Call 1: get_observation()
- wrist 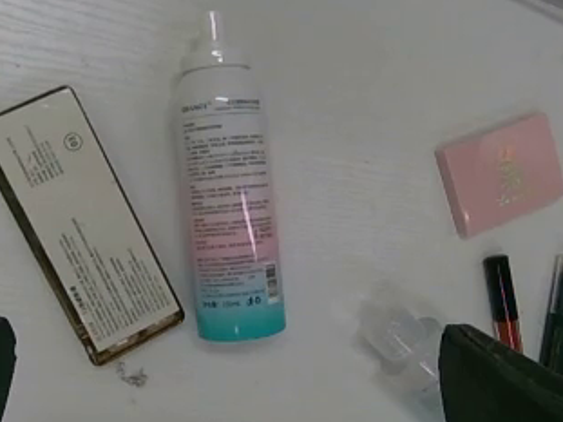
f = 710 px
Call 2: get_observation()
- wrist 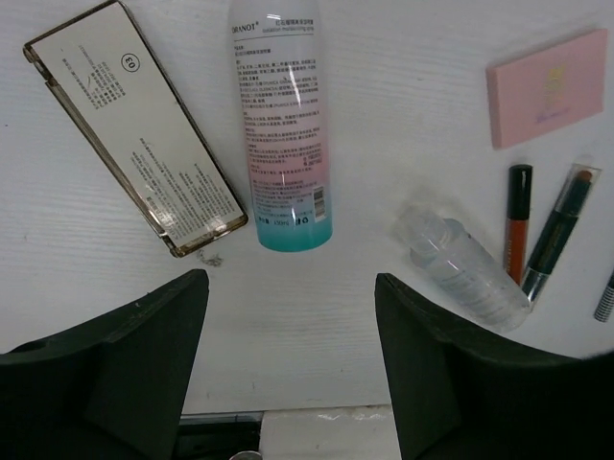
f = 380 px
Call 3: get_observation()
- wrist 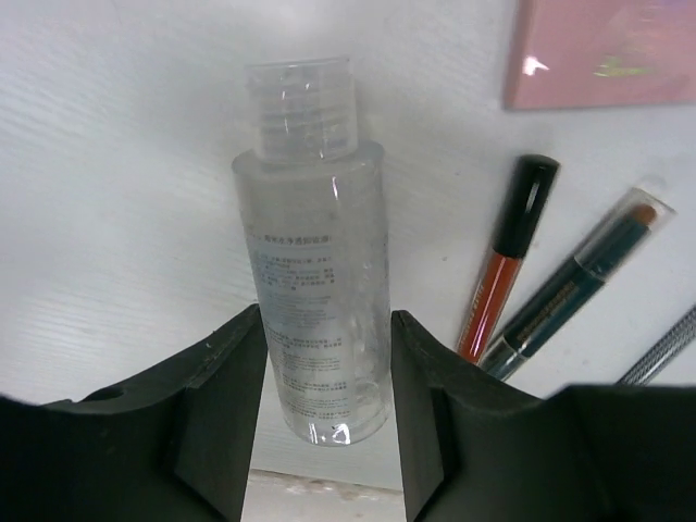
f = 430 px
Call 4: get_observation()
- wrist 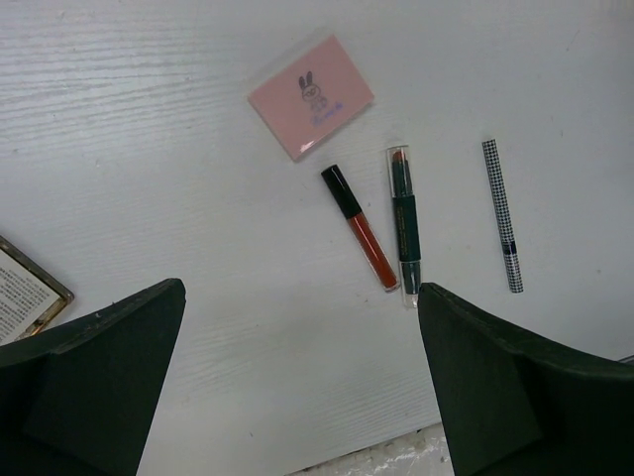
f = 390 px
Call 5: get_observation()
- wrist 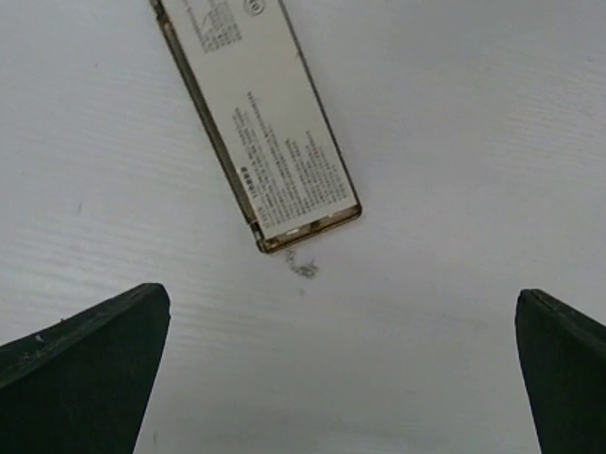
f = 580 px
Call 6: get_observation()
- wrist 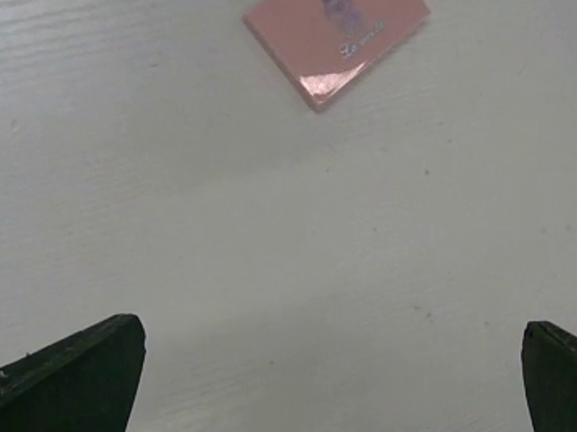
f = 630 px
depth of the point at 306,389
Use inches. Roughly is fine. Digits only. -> 12
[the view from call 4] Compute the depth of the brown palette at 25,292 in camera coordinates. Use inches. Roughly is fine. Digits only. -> 9
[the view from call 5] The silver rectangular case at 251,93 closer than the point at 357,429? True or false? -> True
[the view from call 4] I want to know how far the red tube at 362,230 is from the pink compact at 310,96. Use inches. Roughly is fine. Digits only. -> 4
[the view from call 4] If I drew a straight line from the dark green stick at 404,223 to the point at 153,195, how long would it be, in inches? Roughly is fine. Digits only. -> 7
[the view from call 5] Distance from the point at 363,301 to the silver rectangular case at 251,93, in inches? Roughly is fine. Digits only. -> 4
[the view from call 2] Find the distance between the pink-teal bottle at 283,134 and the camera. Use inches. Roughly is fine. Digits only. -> 7
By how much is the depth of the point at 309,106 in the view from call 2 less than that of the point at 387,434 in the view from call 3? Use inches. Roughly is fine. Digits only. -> 3
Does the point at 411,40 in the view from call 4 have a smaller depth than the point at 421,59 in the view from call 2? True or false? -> False
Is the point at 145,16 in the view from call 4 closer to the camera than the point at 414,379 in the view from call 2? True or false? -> False
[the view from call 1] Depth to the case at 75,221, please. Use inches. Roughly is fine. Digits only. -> 13
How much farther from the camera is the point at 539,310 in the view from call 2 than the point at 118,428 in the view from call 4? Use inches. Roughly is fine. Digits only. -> 9
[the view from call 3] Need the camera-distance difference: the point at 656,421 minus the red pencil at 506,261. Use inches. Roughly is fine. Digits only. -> -5
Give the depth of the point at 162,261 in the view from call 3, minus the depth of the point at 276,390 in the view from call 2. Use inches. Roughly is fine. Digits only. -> -5
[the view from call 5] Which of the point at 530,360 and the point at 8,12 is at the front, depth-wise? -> point at 530,360
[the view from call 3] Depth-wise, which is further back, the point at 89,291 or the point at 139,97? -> point at 89,291
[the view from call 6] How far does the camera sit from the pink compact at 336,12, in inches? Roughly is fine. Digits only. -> 11
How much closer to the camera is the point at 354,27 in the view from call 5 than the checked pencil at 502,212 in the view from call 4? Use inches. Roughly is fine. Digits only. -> 2
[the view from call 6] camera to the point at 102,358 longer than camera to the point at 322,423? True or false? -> False
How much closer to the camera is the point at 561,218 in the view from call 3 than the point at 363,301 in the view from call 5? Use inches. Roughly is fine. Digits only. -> 5
